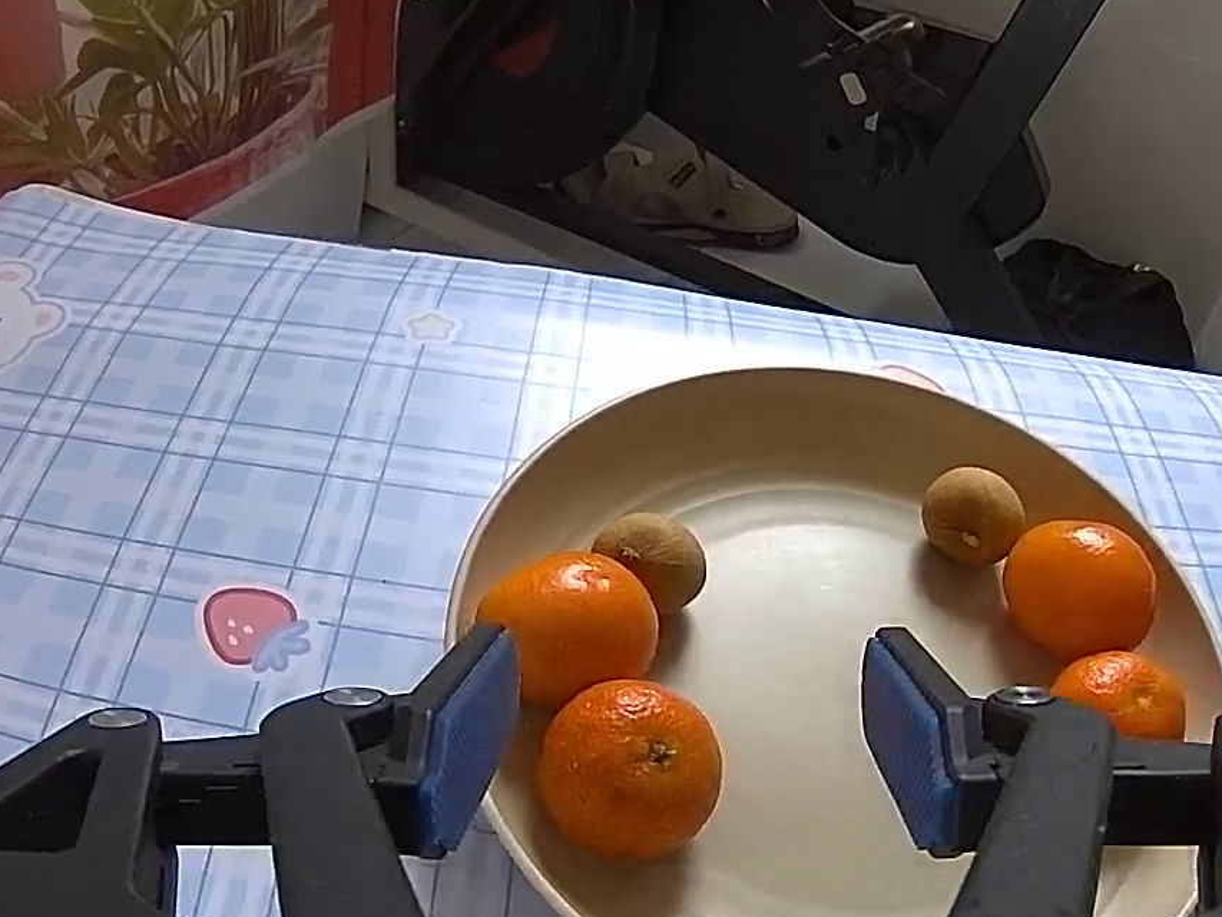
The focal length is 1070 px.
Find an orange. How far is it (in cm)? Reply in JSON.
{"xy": [631, 760], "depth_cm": 20.3}
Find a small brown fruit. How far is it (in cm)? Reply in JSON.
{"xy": [973, 513], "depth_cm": 28.0}
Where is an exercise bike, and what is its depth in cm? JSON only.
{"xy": [550, 2], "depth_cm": 102.5}
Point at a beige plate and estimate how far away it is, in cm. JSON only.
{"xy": [797, 474], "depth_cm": 30.3}
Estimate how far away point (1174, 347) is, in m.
1.09
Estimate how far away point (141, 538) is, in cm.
26.4
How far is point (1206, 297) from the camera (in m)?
1.19
